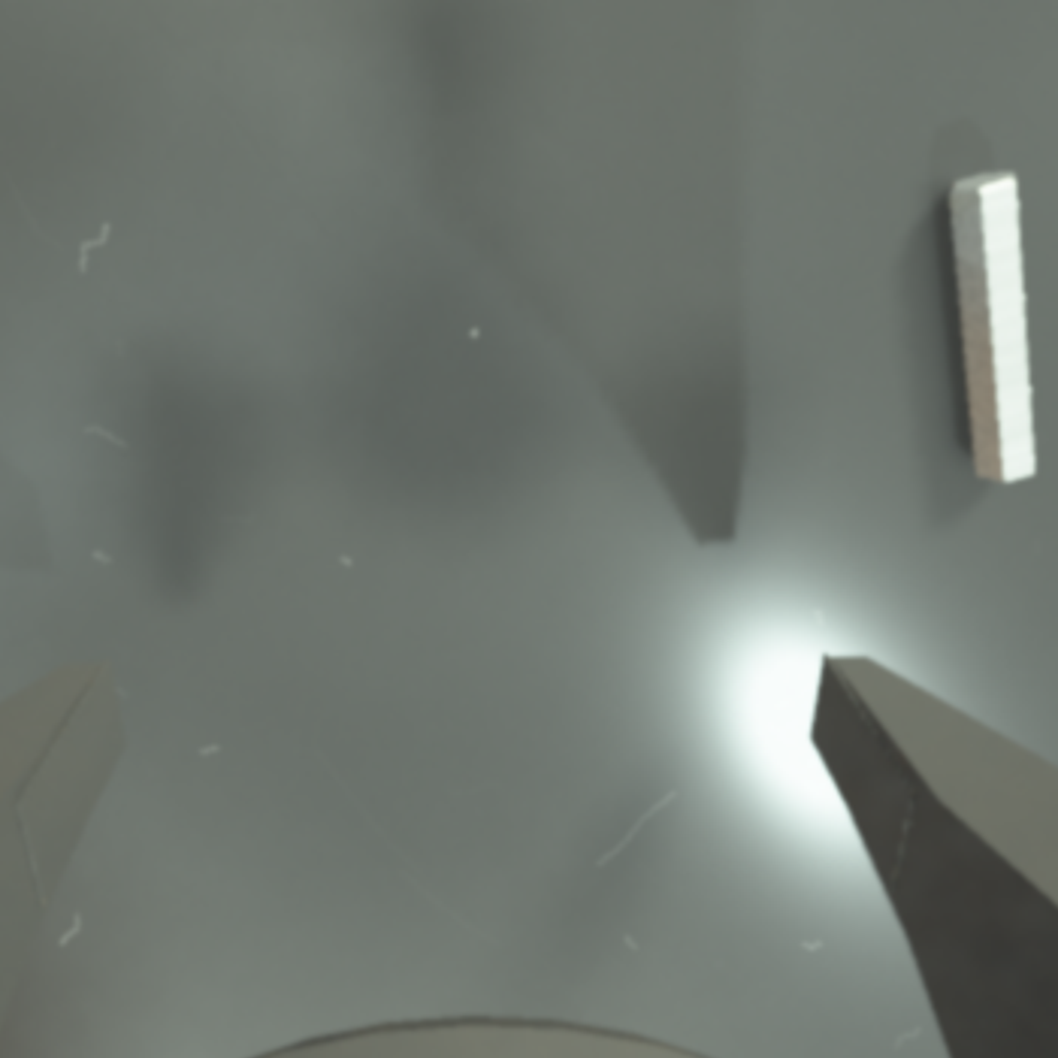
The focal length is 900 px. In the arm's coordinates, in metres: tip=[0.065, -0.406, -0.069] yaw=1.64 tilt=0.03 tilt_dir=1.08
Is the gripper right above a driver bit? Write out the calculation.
Driver bit: at (993, 324)
Spot straight below the gripper: (465, 619)
Gap right in the image ≈ 0.069 m
Gap up in the image ≈ 0.047 m
Image right, in the arm's axes = (cos(yaw), sin(yaw)) = (cos(1.64), sin(1.64)) = (-0.069, 0.998)
Image up, in the arm's axes = (-sin(yaw), cos(yaw)) = (-0.998, -0.069)
Move = gap right × image right + gap up × image up = 0.069 × (-0.069, 0.998) + 0.047 × (-0.998, -0.069) = (-0.052, 0.066) m
New position = tip + move = (0.065, -0.406) + (-0.052, 0.066) = (0.013, -0.340) m
Length of the move = √((-0.052)² + 0.066²) = 0.084 m
Lined up (within 0.02 m)? 0.084 ≥ 0.02, so no
